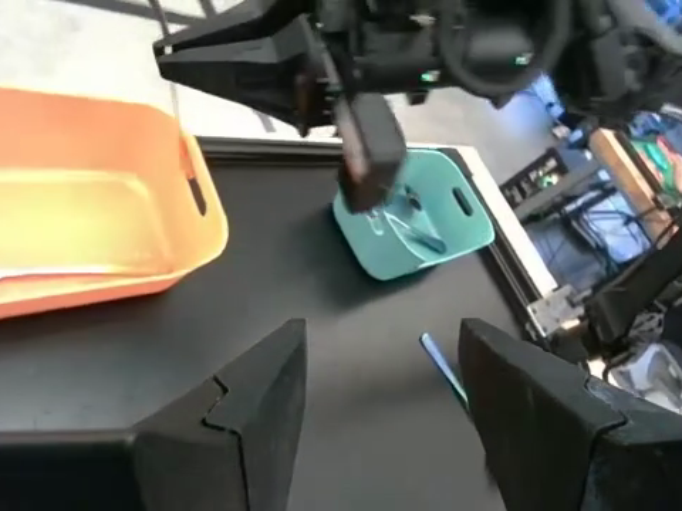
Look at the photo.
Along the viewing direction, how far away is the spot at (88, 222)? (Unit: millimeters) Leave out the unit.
369
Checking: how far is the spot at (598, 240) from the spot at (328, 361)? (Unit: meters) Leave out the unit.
2.82
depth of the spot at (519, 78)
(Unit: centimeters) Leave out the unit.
24
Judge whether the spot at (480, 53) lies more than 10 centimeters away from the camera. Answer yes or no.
yes
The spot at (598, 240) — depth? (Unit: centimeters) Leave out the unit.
277
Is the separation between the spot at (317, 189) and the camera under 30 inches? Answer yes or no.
yes
